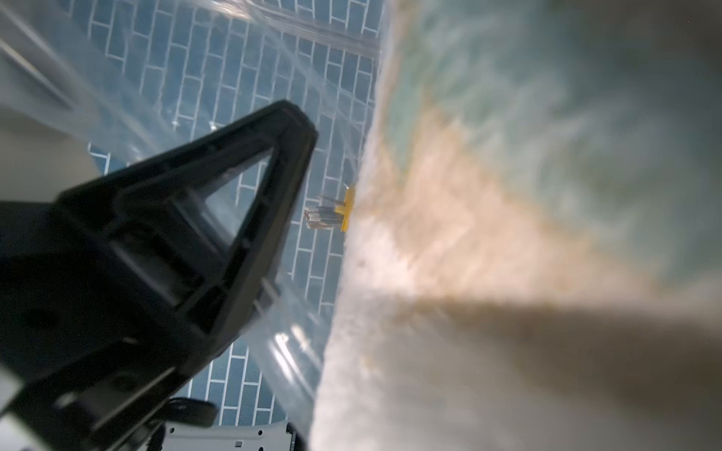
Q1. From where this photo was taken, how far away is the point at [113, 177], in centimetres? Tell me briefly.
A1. The estimated depth of the point at [113, 177] from the camera is 7.0 centimetres.

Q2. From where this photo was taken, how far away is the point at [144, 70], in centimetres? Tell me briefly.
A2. The estimated depth of the point at [144, 70] from the camera is 58.9 centimetres.

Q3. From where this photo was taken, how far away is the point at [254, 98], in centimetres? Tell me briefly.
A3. The estimated depth of the point at [254, 98] from the camera is 63.1 centimetres.

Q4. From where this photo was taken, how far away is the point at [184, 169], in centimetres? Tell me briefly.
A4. The estimated depth of the point at [184, 169] from the camera is 7.8 centimetres.

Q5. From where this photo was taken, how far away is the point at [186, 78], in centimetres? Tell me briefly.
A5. The estimated depth of the point at [186, 78] from the camera is 60.5 centimetres.

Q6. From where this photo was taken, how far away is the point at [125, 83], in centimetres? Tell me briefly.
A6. The estimated depth of the point at [125, 83] from the camera is 56.9 centimetres.

